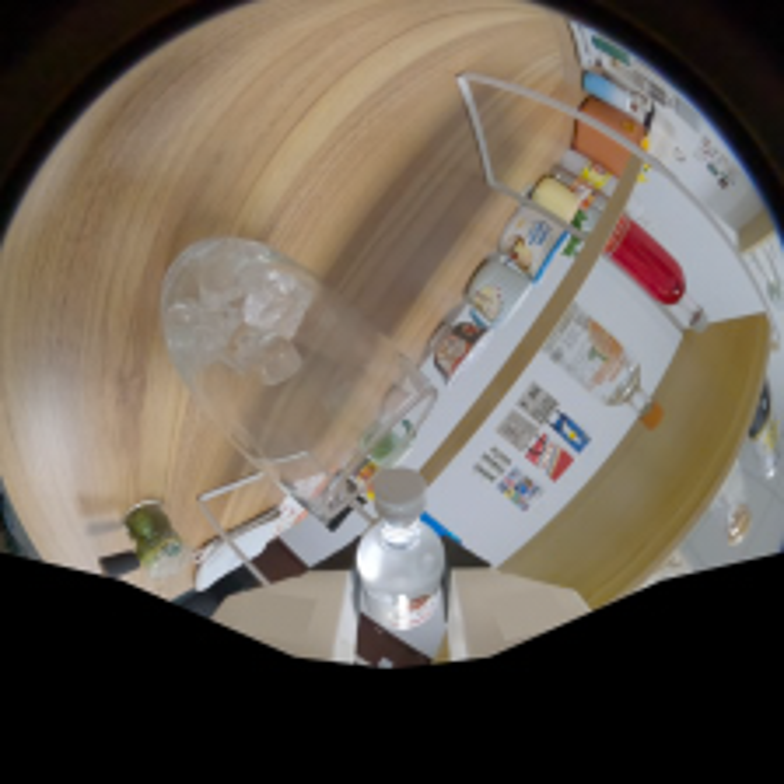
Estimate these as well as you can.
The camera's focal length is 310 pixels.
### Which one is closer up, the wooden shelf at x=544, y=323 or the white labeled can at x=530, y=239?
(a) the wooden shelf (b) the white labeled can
(a)

